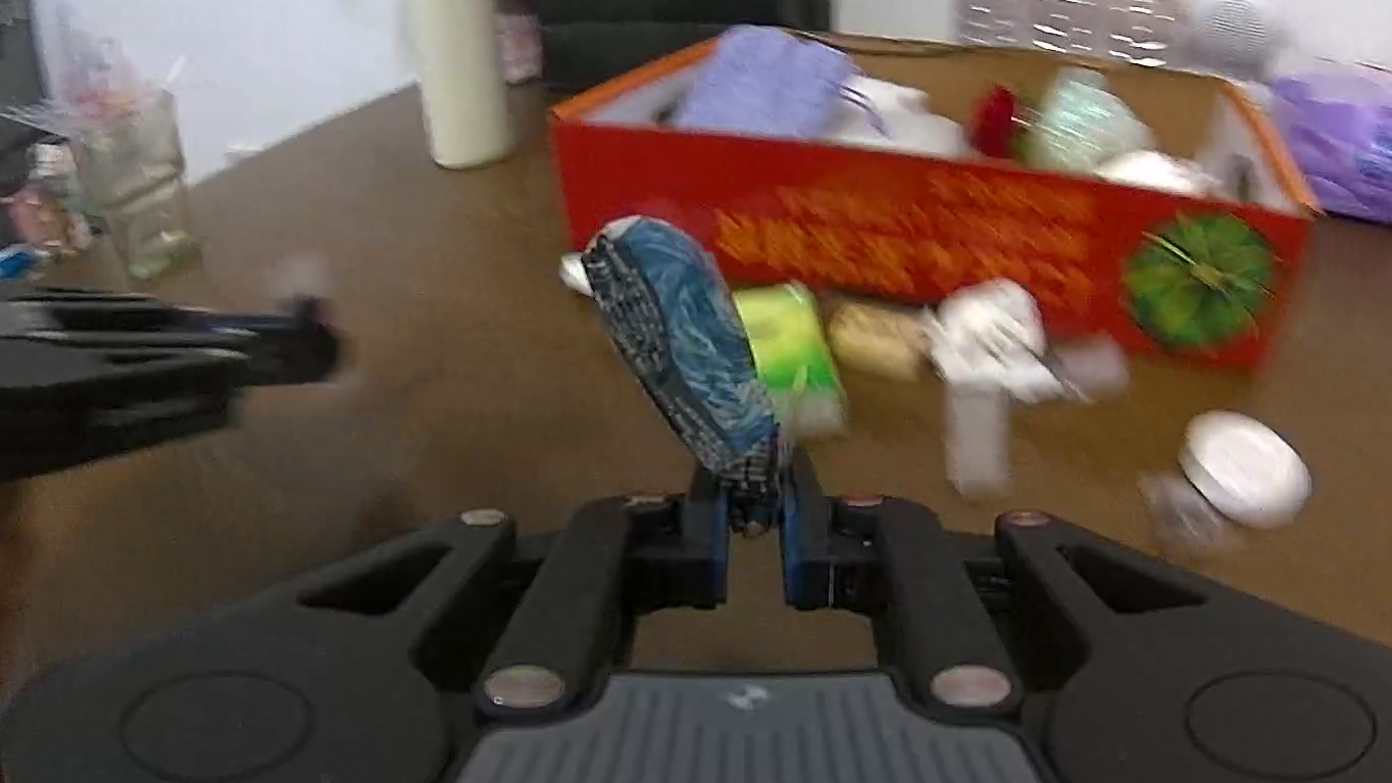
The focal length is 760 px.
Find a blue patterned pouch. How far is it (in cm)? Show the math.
Pixel: (685, 341)
Edge pixels: (628, 218), (740, 480)
Apparent size = √((740 - 628)² + (480 - 218)²) = 285 px
Physical size ≈ 4.1 cm
Depth = focal length · physical size / apparent size = 760 · 4.1 / 285 = 10.9 cm
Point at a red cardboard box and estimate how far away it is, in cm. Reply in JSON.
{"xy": [915, 226], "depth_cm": 28.4}
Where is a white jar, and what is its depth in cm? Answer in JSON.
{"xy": [1247, 467], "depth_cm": 19.7}
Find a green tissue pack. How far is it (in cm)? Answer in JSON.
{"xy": [790, 351], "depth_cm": 25.2}
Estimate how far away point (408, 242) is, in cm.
39.8
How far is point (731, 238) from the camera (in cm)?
32.4
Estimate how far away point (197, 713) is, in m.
0.042
